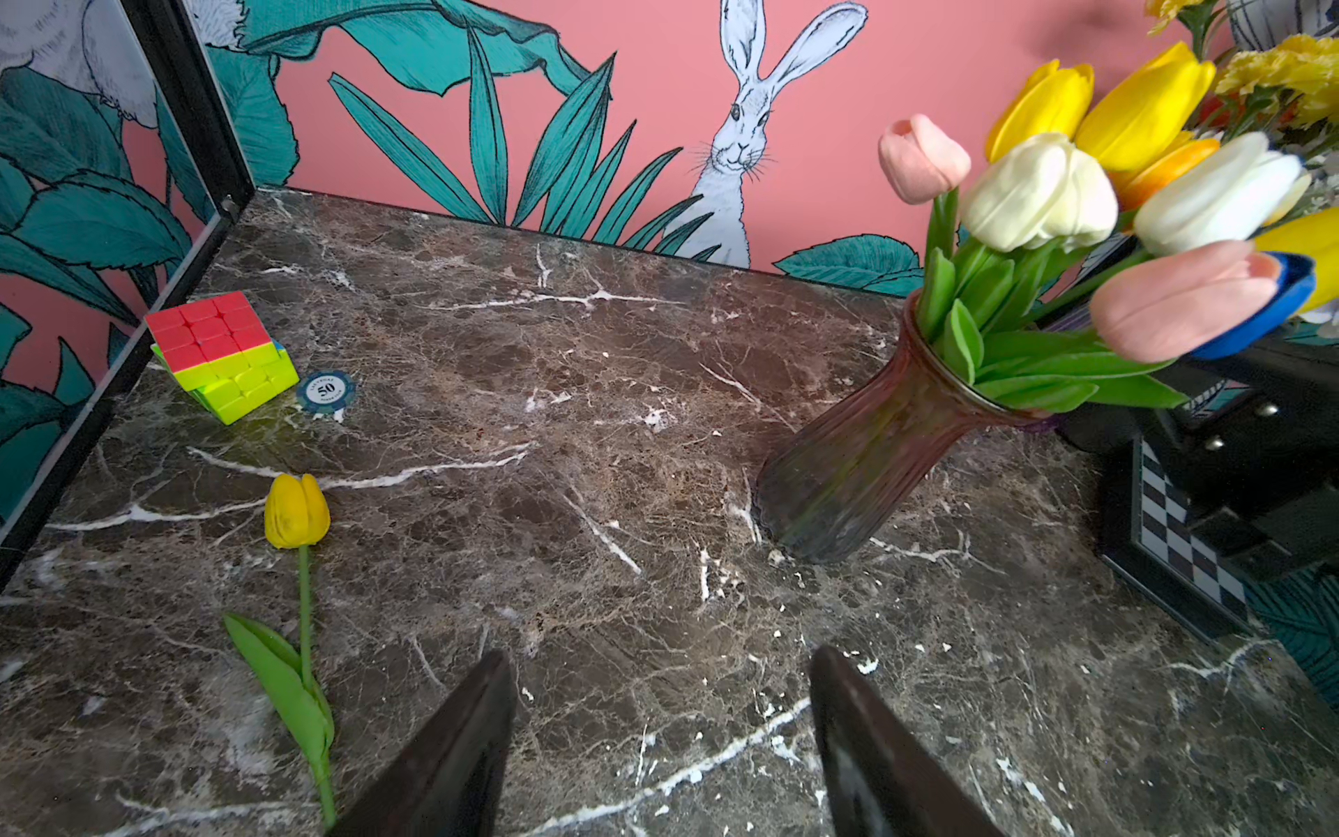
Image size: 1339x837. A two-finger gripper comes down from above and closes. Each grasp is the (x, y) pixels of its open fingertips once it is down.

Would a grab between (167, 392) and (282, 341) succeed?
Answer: Yes

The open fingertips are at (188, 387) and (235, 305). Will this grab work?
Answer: No

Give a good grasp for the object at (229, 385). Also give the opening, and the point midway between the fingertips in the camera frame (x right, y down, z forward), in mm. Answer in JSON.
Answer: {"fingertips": [[156, 389], [287, 335]], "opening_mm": 81, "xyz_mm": [-313, -30, 340]}

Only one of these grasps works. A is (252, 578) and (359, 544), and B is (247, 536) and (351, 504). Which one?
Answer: B

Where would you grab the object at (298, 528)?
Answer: [[251, 531], [350, 511]]

